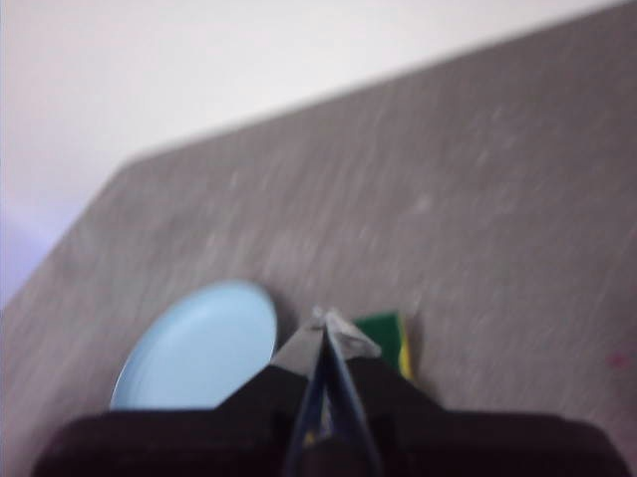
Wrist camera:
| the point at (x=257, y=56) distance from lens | 78.7 centimetres |
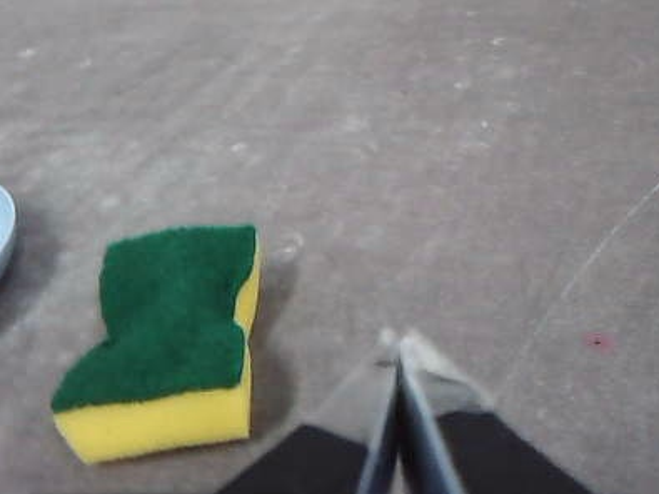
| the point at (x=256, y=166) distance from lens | 46.8 centimetres |
